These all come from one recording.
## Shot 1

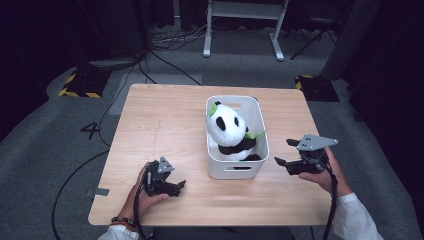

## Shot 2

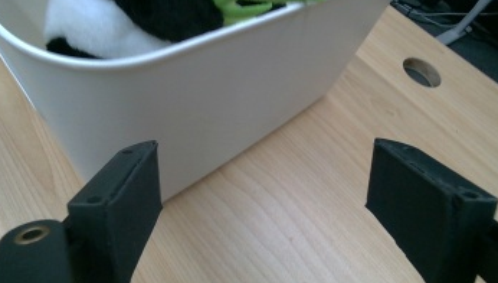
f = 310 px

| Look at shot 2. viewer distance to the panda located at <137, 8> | 142 mm |
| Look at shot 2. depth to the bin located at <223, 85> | 141 mm |
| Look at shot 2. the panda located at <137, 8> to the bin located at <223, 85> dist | 54 mm |
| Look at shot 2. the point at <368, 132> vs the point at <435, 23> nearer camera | the point at <368, 132> |
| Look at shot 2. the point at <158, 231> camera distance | 212 mm |
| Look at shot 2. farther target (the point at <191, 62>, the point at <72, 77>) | the point at <191, 62> |
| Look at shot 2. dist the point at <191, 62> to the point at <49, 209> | 163 mm |
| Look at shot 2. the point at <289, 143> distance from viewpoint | 277 mm |
